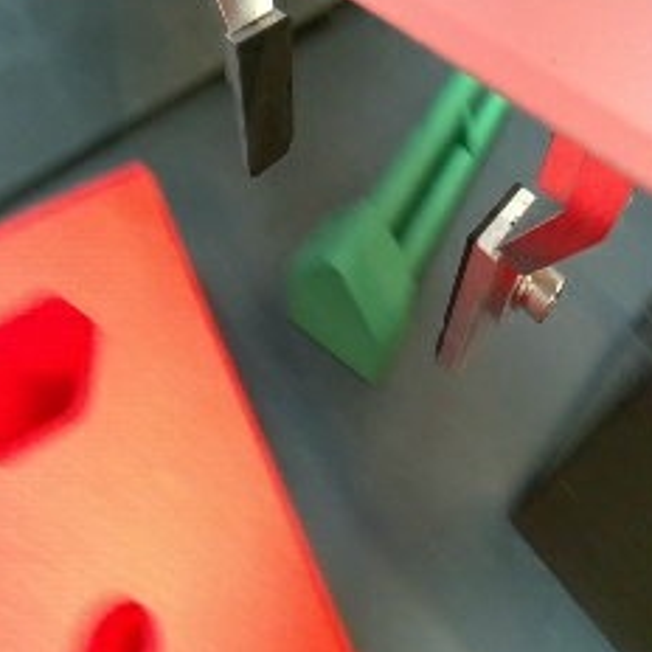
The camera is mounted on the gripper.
Tell me: the surface at x=23, y=54 or the surface at x=279, y=130, which is nearer the camera? Answer: surface at x=279, y=130
How much distance separates the camera from the surface at x=476, y=192 (cm)? Round it. Number only. Answer: 21
The surface at x=476, y=192 from the surface at x=251, y=119, distance (cm)? Round it. Number only. Answer: 11
Can you tell how far the surface at x=470, y=212 is from the camera (cm)? Round it. Number only. Answer: 20
Compared with the surface at x=251, y=119, is the surface at x=119, y=139 closer to the camera? Answer: Nope.
Say the depth of the surface at x=318, y=591. Report lengths in cm. Round it. Number only. Answer: 9
